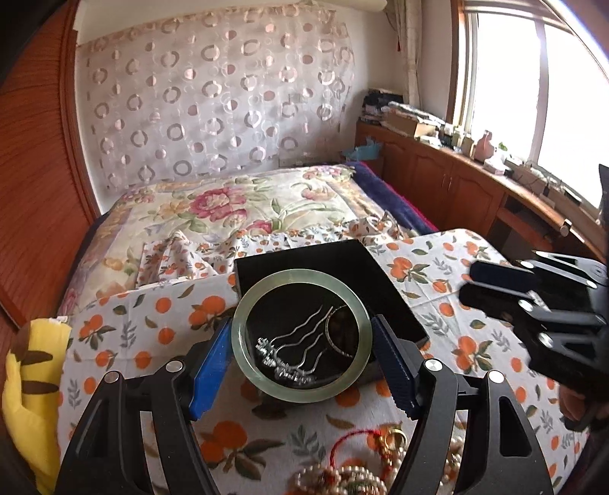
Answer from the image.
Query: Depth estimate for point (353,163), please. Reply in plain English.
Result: About 1358mm from the camera.
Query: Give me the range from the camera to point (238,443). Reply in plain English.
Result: Somewhere near 133mm.
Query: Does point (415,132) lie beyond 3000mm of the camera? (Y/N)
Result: N
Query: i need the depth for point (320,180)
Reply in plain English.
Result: Estimated at 1167mm.
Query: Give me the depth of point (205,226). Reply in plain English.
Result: That's 845mm.
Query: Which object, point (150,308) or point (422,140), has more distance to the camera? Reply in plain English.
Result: Point (422,140) is more distant.
